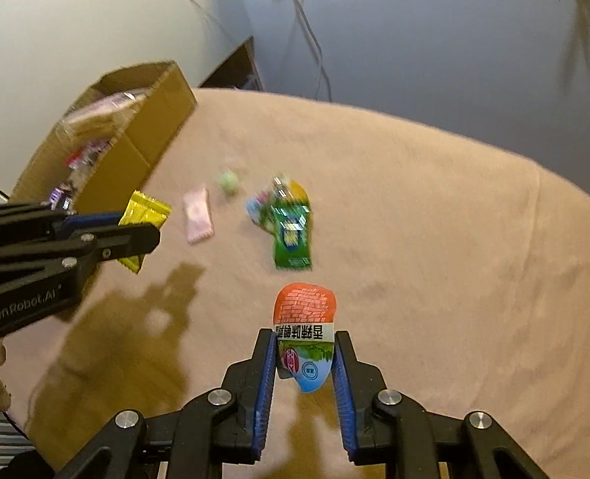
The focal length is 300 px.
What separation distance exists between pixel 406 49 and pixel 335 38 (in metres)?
0.154

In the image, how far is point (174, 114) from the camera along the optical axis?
0.889 feet

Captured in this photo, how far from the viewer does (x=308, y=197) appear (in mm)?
221

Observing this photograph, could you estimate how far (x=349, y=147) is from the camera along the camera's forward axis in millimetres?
236

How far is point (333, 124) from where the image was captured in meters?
0.251

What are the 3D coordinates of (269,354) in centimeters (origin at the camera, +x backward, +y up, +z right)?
(-9.5, -3.8, -0.8)

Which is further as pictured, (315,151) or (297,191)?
(315,151)

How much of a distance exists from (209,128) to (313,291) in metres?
0.226

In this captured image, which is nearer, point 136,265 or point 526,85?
point 136,265

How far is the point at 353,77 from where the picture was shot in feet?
2.060

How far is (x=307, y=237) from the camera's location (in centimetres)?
19.5

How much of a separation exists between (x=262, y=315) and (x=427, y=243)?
118 mm

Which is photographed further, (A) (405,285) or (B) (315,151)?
(B) (315,151)

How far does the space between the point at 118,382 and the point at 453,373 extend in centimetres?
23.1

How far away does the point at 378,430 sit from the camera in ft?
0.208

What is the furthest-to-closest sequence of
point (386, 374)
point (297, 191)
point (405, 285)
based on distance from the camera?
1. point (297, 191)
2. point (405, 285)
3. point (386, 374)

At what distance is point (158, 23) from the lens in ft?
1.277

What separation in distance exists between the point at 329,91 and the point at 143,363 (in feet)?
2.355

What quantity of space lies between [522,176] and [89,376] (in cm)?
39.4

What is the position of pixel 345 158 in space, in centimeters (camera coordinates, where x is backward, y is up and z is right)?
(-23.1, 6.4, 3.9)

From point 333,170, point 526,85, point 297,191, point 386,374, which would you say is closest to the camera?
point 386,374

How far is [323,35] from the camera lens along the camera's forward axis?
55.6cm

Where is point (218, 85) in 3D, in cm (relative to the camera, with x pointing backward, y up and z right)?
(-68.4, 39.0, -19.1)
